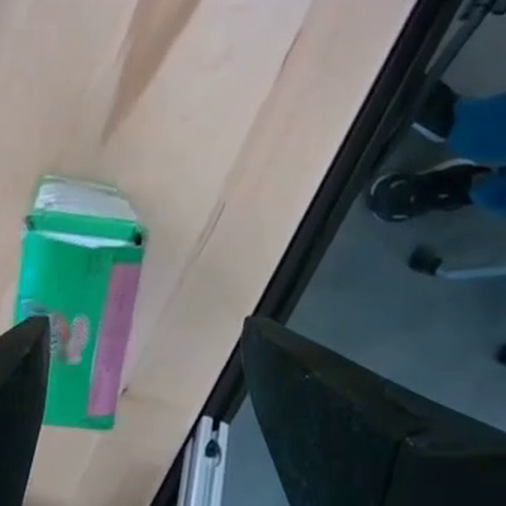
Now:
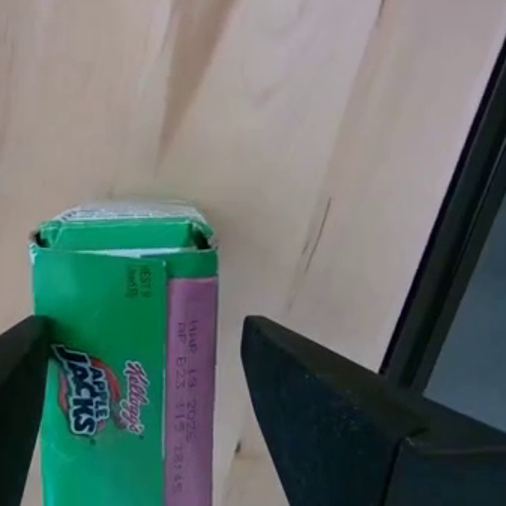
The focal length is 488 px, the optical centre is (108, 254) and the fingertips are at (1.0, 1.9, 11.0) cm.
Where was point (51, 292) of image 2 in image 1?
[35, 266]
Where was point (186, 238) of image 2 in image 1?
[130, 236]
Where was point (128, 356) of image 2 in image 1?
[78, 313]
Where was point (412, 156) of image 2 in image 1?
[288, 180]
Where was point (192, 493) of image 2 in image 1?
[105, 405]
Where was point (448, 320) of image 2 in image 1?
[289, 311]
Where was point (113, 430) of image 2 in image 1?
[61, 360]
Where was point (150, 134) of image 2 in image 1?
[96, 125]
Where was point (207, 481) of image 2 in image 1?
[115, 398]
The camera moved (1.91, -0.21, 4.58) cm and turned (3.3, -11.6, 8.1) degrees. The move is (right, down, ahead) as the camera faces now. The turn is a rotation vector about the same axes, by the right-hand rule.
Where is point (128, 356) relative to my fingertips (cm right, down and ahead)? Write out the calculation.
Same point in image 1: (78, 313)
Lens distortion: small
Without the rotation = (78, 313) rotated by (-3.3, 11.6, -8.1) degrees = (188, 339)
Shift in x = 188 - 128 = 60 px
Pixels from centre = 188 - 108 = 80 px
Depth = (focal length * move right - pixels from centre * move ahead) / shift = (488 * 1.91 - 80 * 4.58) / 60 = (932.08 - 366.4) / 60 = 565.68 / 60 = 9.4 cm
Right of the camera = (x - centre x) * depth / focal length = (128 - 108) * 9.4 / 488 = 0.4 cm
Down from the camera = (y - centre y) * depth / focal length = (356 - 254) * 9.4 / 488 = 2.0 cm
Offset = (right, down, depth) - fingertips = (0.4, 2.0, 9.4) - (1.0, 1.9, 11.0) = (-0.6, 0.1, -1.6) cm
Would the fingertips close on that exact spot? yes
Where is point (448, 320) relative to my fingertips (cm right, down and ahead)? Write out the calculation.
Same point in image 1: (289, 311)
Lens distortion: small, but the shift is too small to rely on once the turn is undone
Depth by eye ≈ 22.1 cm
Right of the camera ≈ 15.6 cm
Down from the camera ≈ 3.0 cm
Offset = (right, down, depth) - fingertips = (15.6, 3.0, 22.1) - (1.0, 1.9, 11.0) = (14.6, 1.1, 11.1) cm
Would the fingertips close on that exact spot? no
